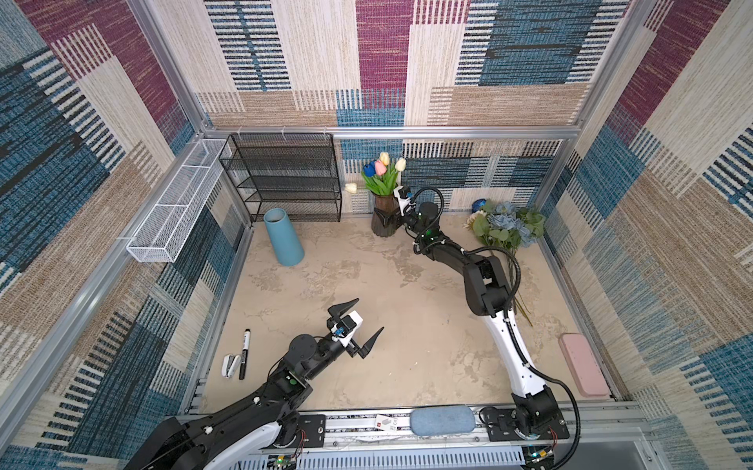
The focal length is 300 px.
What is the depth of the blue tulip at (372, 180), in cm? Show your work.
Real size ≈ 11.1 cm
Endpoints: (367, 164), (376, 195)
Apparent size = √((376 - 367)² + (195 - 164)²) = 32 px
Depth = focal length · real size / apparent size = 300 · 11.1 / 32 = 104.1 cm
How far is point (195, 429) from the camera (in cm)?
46.3
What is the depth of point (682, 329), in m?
0.661
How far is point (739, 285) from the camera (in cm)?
55.5
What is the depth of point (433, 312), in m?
0.962
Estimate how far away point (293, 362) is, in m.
0.586
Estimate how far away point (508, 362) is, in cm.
69.2
